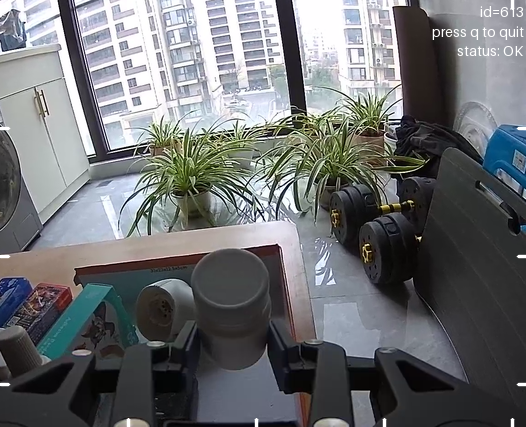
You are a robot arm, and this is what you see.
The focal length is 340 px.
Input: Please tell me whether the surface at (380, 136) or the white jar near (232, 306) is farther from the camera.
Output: I'd go with the surface at (380, 136).
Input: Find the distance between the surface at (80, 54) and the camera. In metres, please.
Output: 1.62 metres, roughly.
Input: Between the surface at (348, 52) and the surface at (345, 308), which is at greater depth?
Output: The surface at (348, 52).
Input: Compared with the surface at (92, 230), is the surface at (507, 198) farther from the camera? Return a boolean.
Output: False
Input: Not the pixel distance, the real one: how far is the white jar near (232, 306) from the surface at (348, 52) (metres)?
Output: I get 1.82 metres.
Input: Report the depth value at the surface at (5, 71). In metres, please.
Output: It's about 1.12 metres away.
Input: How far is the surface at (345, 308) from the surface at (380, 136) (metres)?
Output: They're about 0.89 metres apart.
